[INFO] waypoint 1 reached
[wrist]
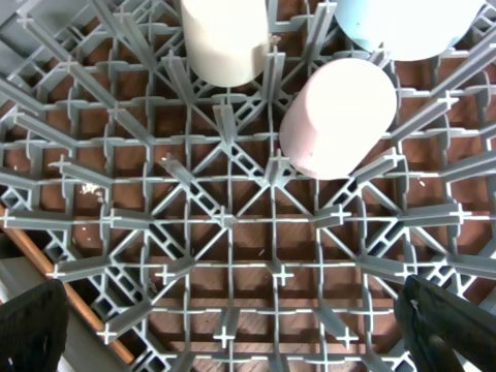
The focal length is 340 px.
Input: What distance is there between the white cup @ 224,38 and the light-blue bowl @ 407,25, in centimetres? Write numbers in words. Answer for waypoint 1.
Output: thirteen centimetres
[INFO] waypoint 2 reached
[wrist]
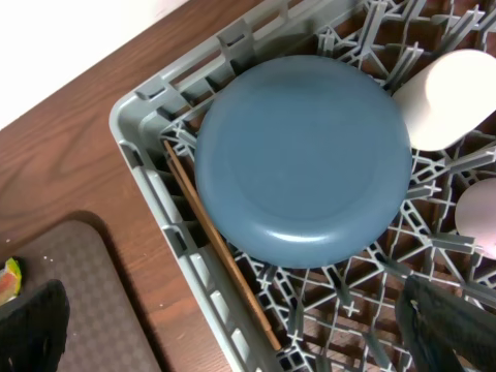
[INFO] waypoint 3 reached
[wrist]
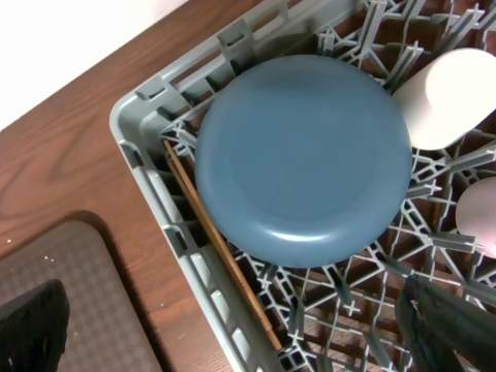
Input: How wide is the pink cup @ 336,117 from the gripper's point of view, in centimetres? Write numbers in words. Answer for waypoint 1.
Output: six centimetres
